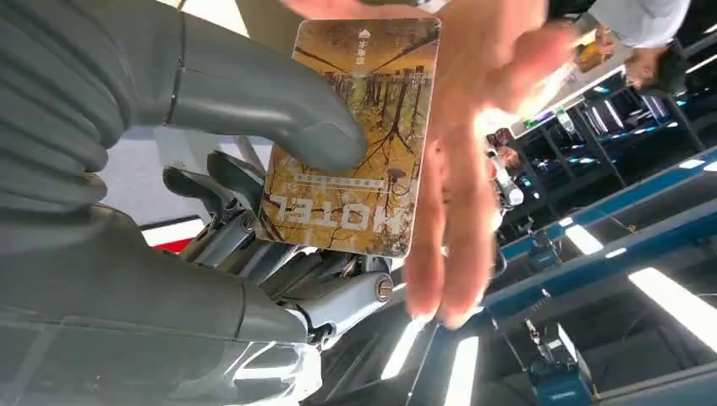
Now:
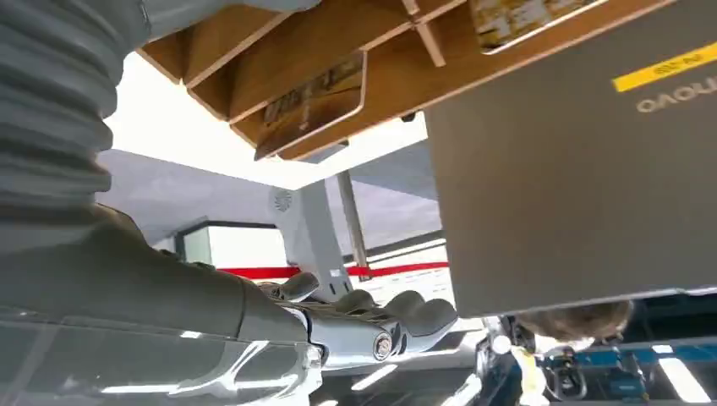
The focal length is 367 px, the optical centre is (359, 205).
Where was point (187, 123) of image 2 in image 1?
out of view
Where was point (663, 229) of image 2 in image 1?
out of view
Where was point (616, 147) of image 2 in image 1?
out of view
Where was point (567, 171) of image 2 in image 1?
out of view
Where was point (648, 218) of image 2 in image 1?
out of view
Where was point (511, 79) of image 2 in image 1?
out of view
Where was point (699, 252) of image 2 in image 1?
out of view
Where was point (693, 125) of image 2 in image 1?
out of view
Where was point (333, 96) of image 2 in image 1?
out of view
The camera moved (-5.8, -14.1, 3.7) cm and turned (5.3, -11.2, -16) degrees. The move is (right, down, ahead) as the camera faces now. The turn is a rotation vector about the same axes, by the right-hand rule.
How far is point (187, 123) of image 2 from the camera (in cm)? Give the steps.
Same point in image 1: out of view, so can't triangulate
Depth by eye ≈ 40.2 cm
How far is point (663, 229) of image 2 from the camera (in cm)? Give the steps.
Same point in image 1: out of view, so can't triangulate
Depth by eye ≈ 21.3 cm
